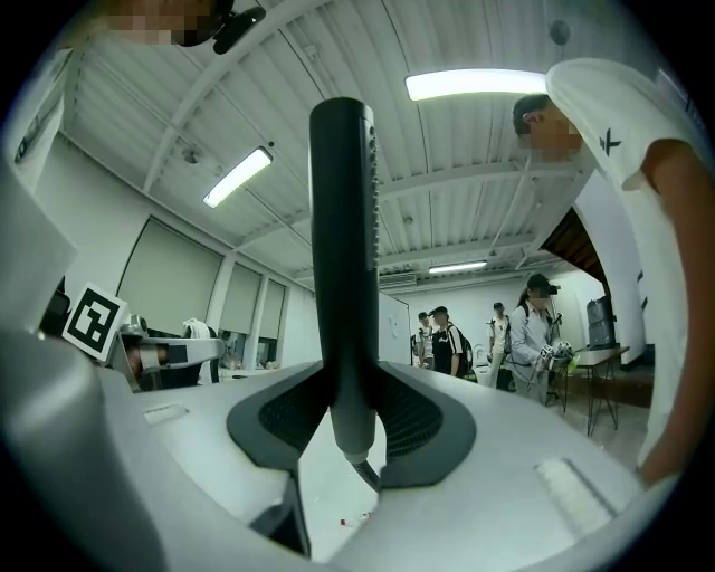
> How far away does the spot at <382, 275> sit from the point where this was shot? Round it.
13 feet from the camera.
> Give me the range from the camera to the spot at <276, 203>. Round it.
7 feet from the camera.
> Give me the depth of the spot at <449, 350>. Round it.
That's 5 feet.
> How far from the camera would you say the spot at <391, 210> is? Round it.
Roughly 7 feet from the viewpoint.
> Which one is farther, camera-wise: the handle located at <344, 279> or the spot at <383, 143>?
the spot at <383, 143>
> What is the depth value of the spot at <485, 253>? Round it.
The depth is 9 feet.
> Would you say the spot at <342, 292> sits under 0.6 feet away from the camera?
Yes.
